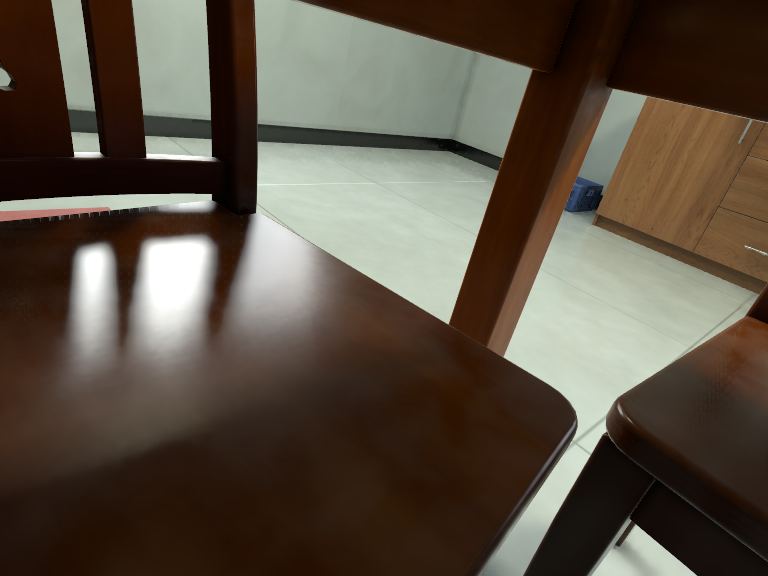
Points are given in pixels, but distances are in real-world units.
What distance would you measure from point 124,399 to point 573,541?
332 millimetres

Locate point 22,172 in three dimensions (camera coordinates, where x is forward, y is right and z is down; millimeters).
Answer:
(350, -273, -87)

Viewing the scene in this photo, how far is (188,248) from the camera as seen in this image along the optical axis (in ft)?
1.217

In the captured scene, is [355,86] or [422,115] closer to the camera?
[355,86]

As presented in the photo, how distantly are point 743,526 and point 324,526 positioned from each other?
238 millimetres

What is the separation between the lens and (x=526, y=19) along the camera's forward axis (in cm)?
39.0

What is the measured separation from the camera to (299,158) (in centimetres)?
256.7

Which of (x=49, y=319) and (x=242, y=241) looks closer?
(x=49, y=319)

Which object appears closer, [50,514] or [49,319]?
[50,514]

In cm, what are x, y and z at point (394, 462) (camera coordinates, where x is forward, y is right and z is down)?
(22.8, 0.5, 8.6)

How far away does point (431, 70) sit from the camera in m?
3.322

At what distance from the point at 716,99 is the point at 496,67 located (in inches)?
134.39

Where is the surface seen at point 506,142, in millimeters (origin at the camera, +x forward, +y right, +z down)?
(3457, 916, -1088)

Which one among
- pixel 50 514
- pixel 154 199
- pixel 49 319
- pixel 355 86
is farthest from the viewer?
pixel 355 86

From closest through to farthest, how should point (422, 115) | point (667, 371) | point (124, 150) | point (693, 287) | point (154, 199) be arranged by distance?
1. point (667, 371)
2. point (124, 150)
3. point (154, 199)
4. point (693, 287)
5. point (422, 115)

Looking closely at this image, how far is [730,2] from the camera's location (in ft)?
1.222

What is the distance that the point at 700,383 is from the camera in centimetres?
36.4

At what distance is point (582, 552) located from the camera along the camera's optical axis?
350 mm

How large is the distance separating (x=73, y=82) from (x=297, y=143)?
1186mm

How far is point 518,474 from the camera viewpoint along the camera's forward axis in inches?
9.42

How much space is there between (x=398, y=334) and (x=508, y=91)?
350.2 centimetres

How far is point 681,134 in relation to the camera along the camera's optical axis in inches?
88.73

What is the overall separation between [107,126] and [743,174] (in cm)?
256.6
